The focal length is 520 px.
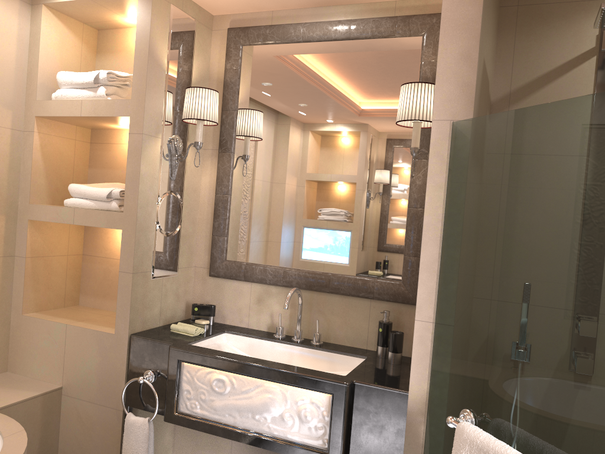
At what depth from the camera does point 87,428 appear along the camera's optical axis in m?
2.50

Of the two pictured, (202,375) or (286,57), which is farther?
(286,57)

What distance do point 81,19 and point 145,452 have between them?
2.22 metres

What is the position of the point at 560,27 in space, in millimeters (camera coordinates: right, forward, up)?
(1074, 2178, 829)

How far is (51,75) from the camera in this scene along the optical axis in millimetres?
2713

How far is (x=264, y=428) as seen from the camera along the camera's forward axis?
6.93 ft

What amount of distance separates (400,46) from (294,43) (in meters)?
0.54

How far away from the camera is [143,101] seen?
238 centimetres

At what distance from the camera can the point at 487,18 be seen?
1755 mm

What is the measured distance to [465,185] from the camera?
3.62 metres

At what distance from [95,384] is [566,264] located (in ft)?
9.96

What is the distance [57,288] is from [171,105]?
1.20 meters

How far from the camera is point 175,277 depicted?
2.70m

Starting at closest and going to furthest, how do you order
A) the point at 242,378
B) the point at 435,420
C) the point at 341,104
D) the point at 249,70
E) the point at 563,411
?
the point at 242,378
the point at 341,104
the point at 249,70
the point at 435,420
the point at 563,411

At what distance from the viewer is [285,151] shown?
104 inches

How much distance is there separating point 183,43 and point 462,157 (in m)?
2.07

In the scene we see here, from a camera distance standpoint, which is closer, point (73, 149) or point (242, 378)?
point (242, 378)

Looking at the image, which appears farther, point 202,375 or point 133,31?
point 133,31

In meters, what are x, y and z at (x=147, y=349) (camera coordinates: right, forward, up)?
(-0.70, 2.37, -0.55)

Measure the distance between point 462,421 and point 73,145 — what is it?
244 cm

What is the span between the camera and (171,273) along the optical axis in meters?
2.67

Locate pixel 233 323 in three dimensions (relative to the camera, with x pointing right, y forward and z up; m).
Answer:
(-0.36, 2.77, -0.51)

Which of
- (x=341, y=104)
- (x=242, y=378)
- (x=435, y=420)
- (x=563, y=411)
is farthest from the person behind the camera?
(x=563, y=411)
